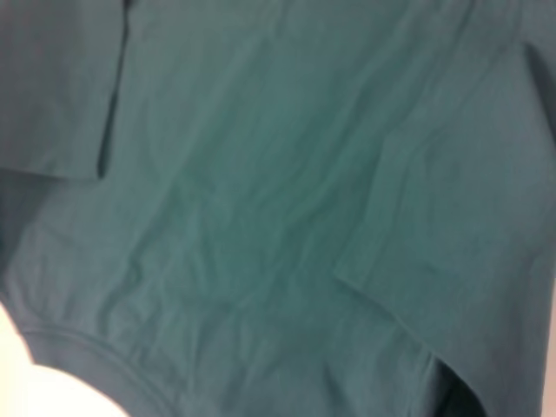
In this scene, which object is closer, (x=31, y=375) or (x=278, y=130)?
(x=278, y=130)

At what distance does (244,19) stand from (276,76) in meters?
0.049

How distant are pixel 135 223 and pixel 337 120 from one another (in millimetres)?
151

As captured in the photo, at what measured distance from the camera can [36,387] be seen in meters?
0.371

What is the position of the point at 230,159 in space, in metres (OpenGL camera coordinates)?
(-0.034, 0.033, -0.335)

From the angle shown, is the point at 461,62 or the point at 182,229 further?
the point at 182,229

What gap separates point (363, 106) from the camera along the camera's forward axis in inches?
12.16

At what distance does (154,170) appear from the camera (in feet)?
1.169

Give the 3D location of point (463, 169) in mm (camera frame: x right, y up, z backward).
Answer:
(97, 22, -287)

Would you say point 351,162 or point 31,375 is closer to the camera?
point 351,162

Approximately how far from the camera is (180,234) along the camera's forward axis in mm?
349

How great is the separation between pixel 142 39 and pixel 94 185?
111 mm

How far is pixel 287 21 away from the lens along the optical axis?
1.070ft

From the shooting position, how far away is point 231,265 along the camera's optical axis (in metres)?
0.336

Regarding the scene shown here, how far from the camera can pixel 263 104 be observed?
32.8cm

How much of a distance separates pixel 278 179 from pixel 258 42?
0.088 meters

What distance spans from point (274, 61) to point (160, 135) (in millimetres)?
95

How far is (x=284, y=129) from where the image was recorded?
1.060ft

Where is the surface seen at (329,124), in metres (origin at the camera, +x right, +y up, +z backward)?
(0.028, 0.051, -0.315)

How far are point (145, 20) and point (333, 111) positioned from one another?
0.167 metres

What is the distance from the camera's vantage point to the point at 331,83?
31.3 cm
